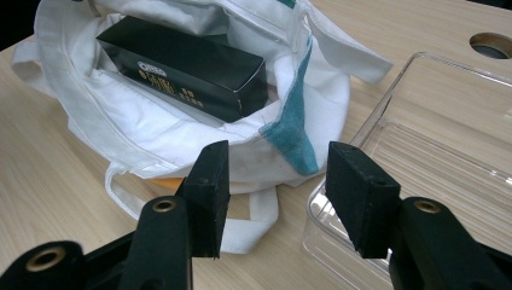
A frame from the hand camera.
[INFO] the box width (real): 68 mm
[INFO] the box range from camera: 238 mm
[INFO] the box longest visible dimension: 196 mm
